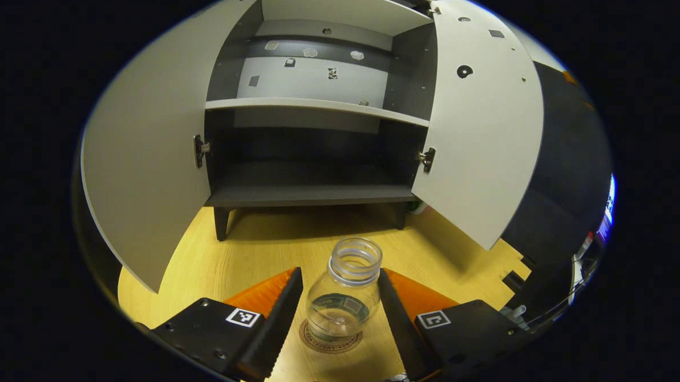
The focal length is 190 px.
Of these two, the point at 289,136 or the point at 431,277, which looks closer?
the point at 431,277

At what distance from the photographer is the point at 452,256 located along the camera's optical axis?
14.17 inches

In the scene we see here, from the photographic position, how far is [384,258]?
35.4 centimetres

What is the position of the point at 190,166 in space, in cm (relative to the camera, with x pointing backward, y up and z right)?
(-19.7, 4.2, -21.7)

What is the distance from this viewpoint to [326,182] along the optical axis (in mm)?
403

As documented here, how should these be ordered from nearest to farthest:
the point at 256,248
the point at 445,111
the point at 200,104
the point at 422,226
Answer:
the point at 200,104 < the point at 445,111 < the point at 256,248 < the point at 422,226

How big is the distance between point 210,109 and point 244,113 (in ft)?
0.79

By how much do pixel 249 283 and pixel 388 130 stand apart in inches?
21.66

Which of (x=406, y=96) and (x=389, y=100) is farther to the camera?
(x=389, y=100)

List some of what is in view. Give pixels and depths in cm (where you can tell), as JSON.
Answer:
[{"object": "coaster", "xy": [330, 341]}, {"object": "upright bottle", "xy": [343, 297], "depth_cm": 10.4}]

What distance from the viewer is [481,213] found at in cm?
22.8

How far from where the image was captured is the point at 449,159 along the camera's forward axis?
0.29 meters

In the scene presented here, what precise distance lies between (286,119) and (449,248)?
601mm

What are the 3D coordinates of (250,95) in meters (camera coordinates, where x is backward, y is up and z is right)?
(-0.433, 0.330, -0.271)

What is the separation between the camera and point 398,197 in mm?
372

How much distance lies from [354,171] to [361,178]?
1.74 inches

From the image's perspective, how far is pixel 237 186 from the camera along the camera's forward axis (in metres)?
0.33

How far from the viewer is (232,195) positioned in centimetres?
29.6
